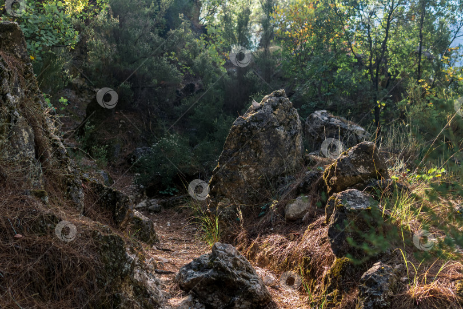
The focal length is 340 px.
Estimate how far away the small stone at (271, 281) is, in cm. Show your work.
Edge pixels: (263, 281), (276, 281)
True span ≈ 14.3 cm
Span in pixels = 276 - 263 = 13 px
Distance from the camera = focal length * true span / span in pixels = 340 * 14.3 / 13 = 374.0 cm
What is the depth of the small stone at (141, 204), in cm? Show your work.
Edge pixels: (135, 208), (147, 200)
True span ≈ 28.6 cm
Span in pixels = sqrt((147 - 135)^2 + (208 - 200)^2) = 14 px
Distance from the camera = focal length * true span / span in pixels = 340 * 28.6 / 14 = 694.6 cm
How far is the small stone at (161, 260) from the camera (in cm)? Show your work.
Edge pixels: (156, 257), (168, 262)
True span ≈ 15.5 cm
Span in pixels = sqrt((168 - 156)^2 + (262 - 257)^2) = 13 px
Distance from the camera = focal length * true span / span in pixels = 340 * 15.5 / 13 = 405.4 cm
